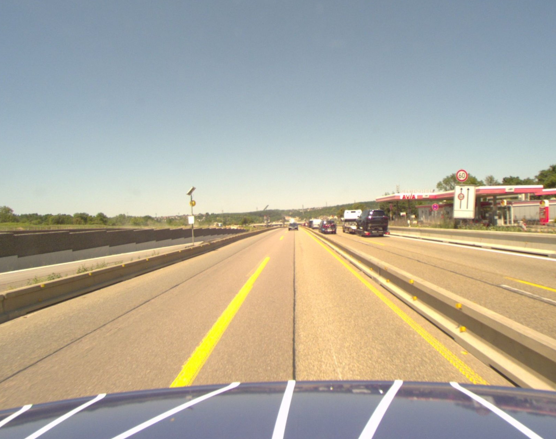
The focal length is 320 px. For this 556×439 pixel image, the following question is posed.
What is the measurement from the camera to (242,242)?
86.1 ft

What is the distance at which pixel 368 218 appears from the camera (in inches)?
998

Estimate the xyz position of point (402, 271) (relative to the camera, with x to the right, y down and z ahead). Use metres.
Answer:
(3.83, 1.60, 9.45)

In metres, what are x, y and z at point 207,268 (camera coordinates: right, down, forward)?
(-2.59, 1.83, 12.05)

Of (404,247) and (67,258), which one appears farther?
(67,258)

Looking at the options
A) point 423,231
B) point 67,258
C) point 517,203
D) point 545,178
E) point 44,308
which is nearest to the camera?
point 44,308

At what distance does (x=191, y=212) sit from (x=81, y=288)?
31.9 feet

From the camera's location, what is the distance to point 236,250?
62.5ft

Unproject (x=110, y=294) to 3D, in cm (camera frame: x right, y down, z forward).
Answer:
(-430, 194, 843)

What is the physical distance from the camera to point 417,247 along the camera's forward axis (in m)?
16.6

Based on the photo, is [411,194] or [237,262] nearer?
[237,262]

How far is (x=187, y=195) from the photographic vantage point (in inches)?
687

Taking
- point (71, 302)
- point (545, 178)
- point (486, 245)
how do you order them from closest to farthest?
point (71, 302) → point (486, 245) → point (545, 178)

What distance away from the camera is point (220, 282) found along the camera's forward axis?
8.89m

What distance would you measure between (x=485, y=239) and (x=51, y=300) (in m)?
16.5

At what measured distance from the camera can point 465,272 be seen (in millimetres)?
9119

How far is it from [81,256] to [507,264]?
6084 cm

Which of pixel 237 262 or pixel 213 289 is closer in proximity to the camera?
pixel 213 289

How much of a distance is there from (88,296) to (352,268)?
24.8ft

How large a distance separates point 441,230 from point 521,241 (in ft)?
22.5

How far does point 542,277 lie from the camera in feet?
26.0

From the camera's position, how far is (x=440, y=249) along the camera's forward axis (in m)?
15.6

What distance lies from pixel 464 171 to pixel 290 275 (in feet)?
48.5
